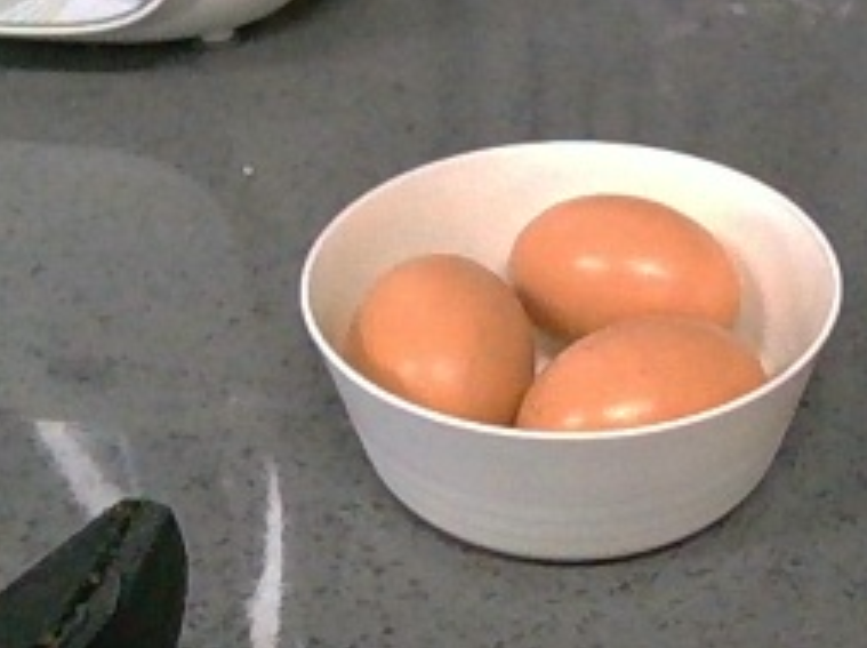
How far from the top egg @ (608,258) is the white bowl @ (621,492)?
0.071 m

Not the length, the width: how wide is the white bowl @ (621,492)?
0.108 m

